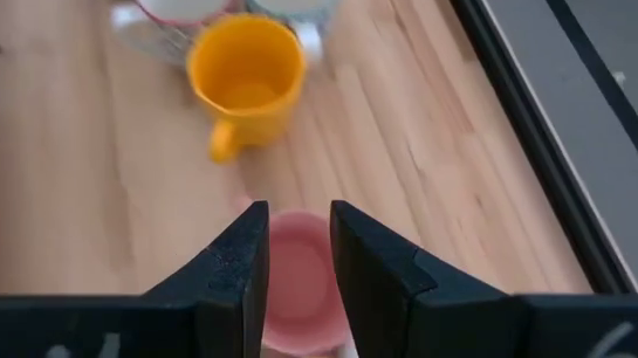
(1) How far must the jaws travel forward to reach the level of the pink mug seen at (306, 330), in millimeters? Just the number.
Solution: 96
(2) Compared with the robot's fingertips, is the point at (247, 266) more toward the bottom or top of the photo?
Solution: bottom
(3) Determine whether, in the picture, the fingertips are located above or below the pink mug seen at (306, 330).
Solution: above
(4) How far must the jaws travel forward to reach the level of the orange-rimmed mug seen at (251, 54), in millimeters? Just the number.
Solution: 245
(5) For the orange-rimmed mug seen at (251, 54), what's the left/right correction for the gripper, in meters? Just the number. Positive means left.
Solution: +0.029
